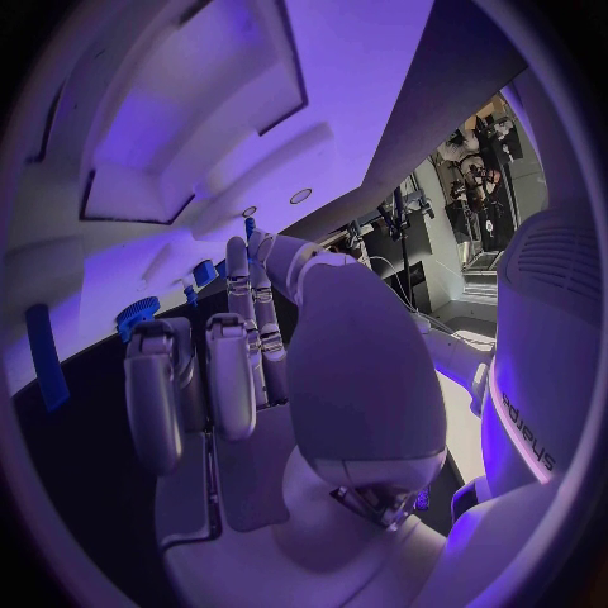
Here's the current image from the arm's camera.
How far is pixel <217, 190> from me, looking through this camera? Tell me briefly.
Measured from the camera, pixel <217, 190> is 8.5 centimeters away.
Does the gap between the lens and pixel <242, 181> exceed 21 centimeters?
No
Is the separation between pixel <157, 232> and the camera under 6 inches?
Yes
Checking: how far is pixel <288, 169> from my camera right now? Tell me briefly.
From the viewpoint of this photo, pixel <288, 169> is 9.3 centimeters away.
